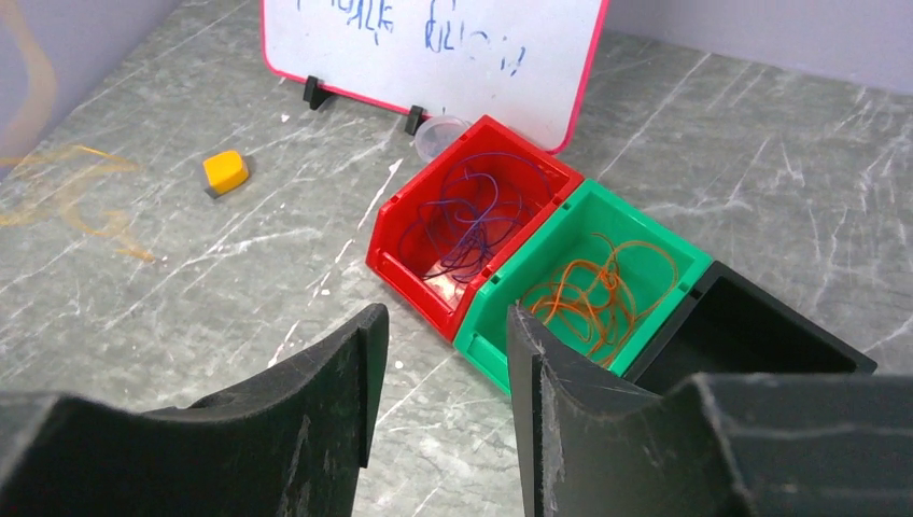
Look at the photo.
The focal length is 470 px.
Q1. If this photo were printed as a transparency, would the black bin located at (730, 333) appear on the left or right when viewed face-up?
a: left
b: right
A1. b

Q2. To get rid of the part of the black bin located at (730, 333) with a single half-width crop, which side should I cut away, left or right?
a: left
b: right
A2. b

